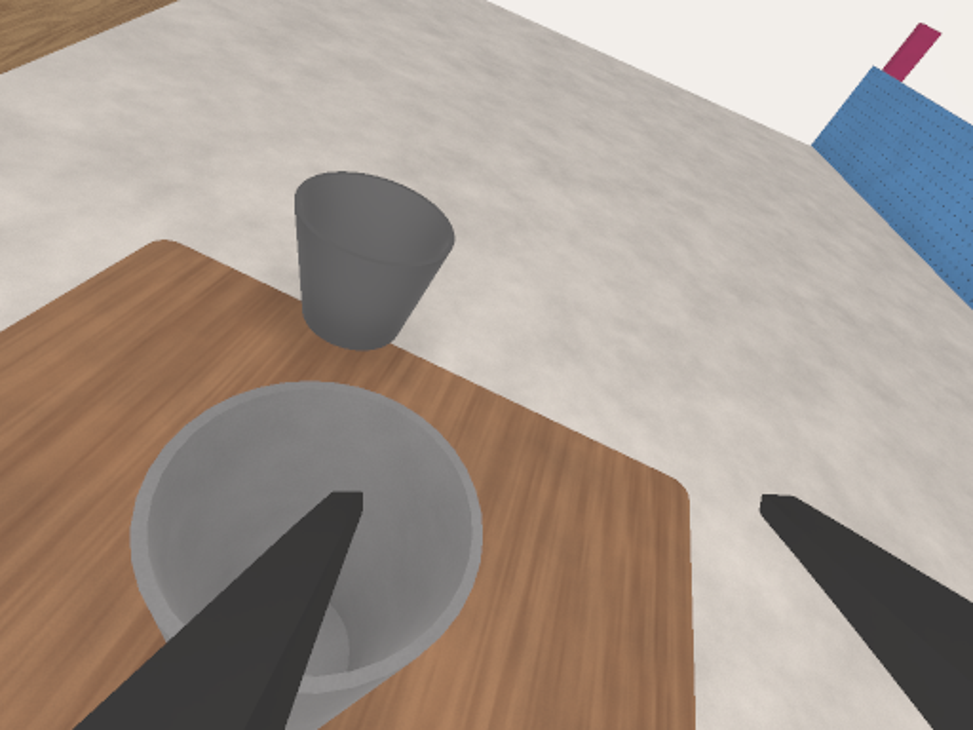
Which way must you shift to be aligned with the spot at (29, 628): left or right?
left
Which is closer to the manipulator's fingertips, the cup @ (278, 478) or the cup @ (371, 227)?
cup @ (278, 478)
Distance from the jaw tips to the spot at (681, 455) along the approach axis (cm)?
25.3
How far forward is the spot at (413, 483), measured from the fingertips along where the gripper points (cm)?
6.2
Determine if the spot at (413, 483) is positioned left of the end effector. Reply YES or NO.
YES
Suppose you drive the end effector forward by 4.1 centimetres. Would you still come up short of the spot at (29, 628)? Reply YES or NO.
YES
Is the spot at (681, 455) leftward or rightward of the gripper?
right
